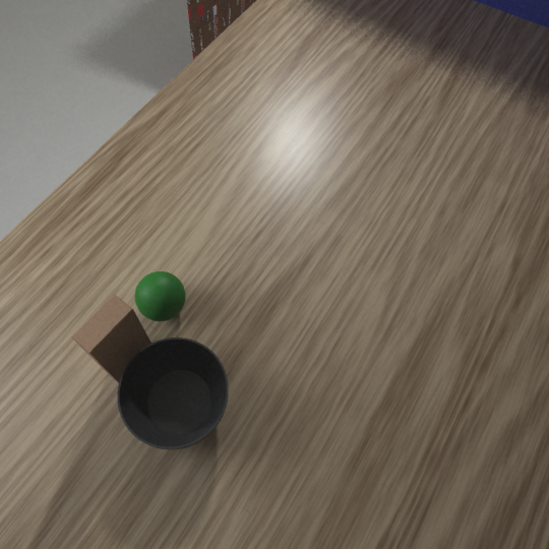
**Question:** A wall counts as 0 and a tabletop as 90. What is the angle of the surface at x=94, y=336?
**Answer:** About 90°

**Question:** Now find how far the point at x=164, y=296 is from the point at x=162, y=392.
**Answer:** About 0.122 meters

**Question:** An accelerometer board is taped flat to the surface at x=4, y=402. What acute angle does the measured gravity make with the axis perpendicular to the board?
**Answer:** About 0°

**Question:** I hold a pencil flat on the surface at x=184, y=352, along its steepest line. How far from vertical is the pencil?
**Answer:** About 19°

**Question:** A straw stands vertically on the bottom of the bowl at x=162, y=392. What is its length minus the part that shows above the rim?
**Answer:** About 0.061 meters

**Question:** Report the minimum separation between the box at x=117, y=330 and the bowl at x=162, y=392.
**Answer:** About 0.007 meters

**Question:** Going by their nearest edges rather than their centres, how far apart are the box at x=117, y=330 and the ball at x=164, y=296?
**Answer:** About 0.022 meters

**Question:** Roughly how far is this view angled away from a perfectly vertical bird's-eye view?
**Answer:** About 27°

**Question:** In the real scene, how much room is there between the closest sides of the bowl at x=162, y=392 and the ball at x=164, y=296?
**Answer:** About 0.042 meters

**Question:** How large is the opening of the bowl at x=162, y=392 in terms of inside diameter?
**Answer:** About 0.121 meters

